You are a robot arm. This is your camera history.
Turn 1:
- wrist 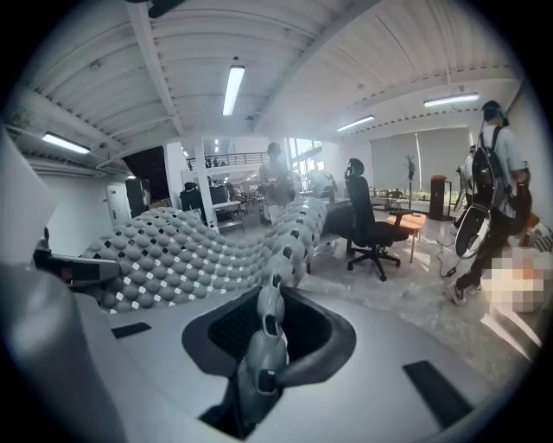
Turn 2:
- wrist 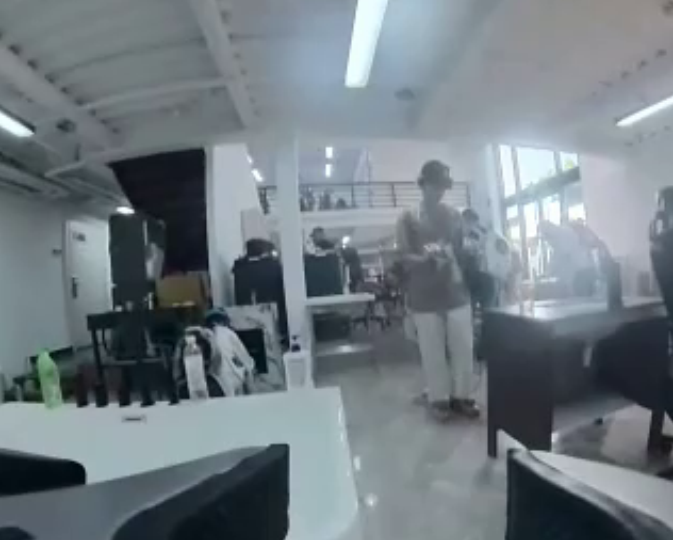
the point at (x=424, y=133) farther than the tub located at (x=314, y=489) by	3.23m.
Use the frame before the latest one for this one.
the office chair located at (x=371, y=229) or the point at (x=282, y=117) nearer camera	The office chair located at (x=371, y=229).
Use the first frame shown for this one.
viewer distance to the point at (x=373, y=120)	3.03m.
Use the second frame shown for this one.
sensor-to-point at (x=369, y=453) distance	1.57m.
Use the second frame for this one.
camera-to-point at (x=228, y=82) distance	2.60m.
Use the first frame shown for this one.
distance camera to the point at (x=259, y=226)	3.75m.
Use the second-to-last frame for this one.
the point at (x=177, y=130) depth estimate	2.19m.
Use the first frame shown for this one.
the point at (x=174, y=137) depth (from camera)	2.39m.
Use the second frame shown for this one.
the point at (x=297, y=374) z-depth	1.07m.
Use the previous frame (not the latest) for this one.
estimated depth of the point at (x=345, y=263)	1.46m.
